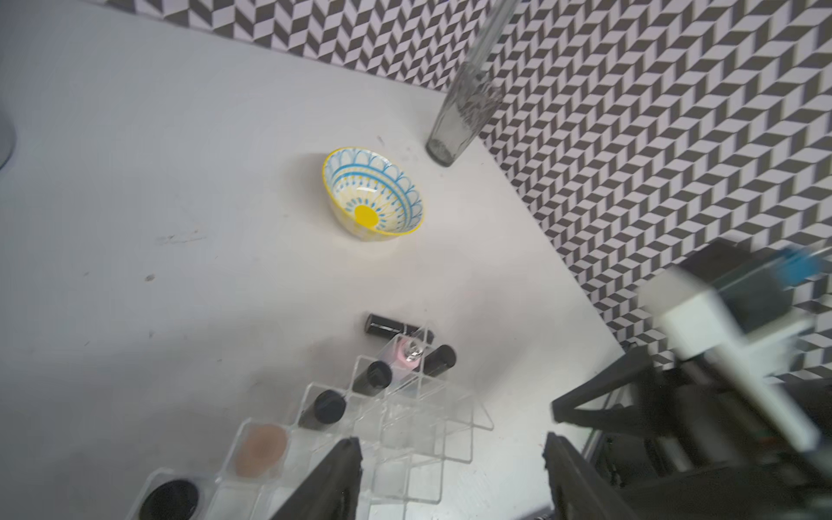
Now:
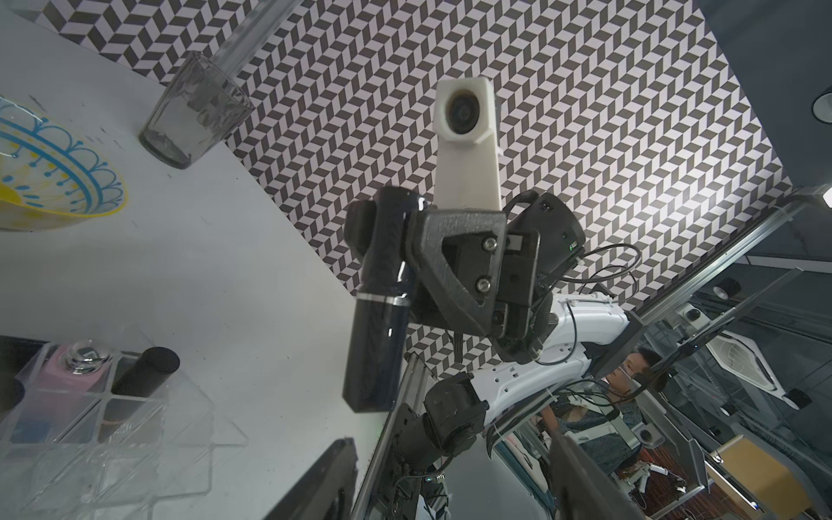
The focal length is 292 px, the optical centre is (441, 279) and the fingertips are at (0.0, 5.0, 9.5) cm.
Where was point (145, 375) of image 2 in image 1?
[437, 364]
